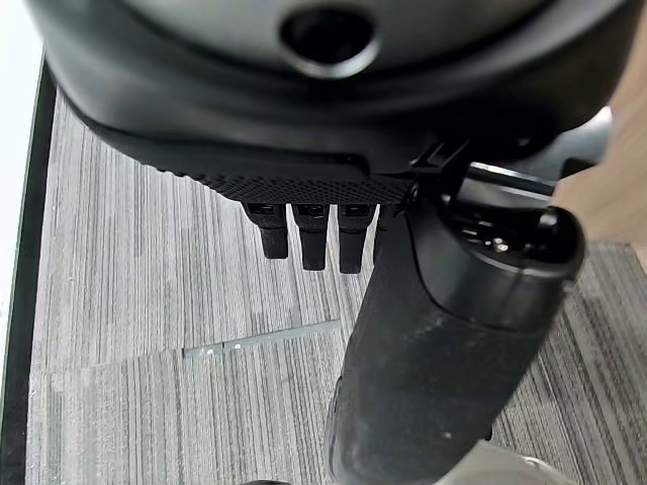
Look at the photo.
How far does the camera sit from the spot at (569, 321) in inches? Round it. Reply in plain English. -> The z-distance from the camera to the spot at (569, 321) is 19 inches.
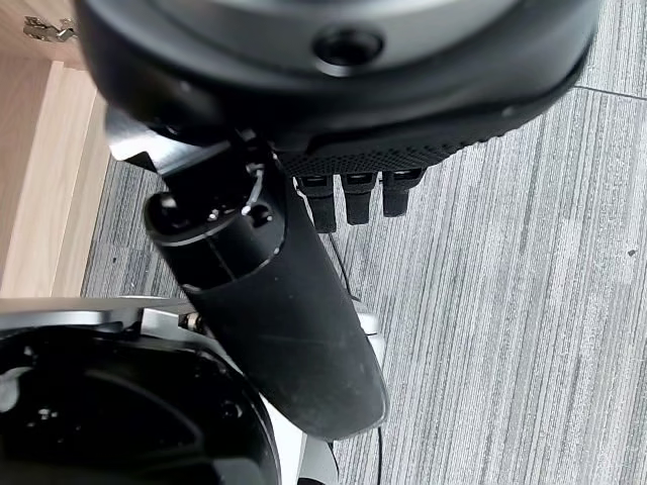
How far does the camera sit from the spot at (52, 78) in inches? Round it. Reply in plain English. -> The z-distance from the camera to the spot at (52, 78) is 22 inches.
